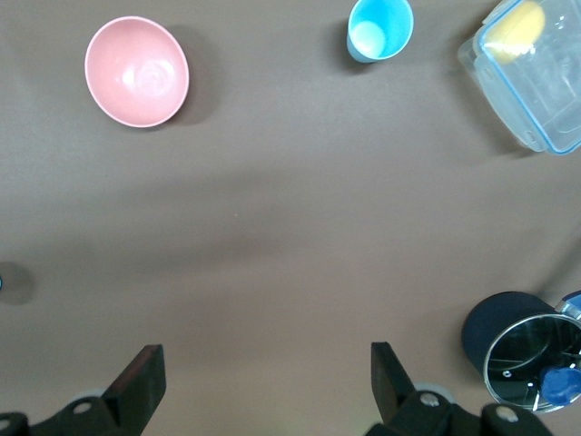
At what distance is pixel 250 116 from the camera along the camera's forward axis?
1.696ft

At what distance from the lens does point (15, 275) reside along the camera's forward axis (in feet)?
1.896

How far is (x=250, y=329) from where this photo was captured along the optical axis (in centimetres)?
60.2

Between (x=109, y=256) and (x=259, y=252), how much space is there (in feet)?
0.805

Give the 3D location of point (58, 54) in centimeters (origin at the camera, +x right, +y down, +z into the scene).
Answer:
(-33.4, -23.5, 49.6)

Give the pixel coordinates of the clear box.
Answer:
[531,74]

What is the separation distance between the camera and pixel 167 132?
1.713ft

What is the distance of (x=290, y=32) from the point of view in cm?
48.9

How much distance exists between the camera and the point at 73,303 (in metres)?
0.591

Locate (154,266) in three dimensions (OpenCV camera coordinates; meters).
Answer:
(-0.226, 0.077, 0.574)

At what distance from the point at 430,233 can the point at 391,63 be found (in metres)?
0.266

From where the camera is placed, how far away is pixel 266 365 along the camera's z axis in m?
0.620

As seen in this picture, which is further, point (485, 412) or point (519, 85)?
point (519, 85)

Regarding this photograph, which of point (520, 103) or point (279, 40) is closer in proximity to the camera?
point (520, 103)

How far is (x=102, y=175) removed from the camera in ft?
1.765

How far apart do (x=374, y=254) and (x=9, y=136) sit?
1.932ft

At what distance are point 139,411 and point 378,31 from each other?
51.8 cm

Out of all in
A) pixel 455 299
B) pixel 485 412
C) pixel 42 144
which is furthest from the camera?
pixel 455 299
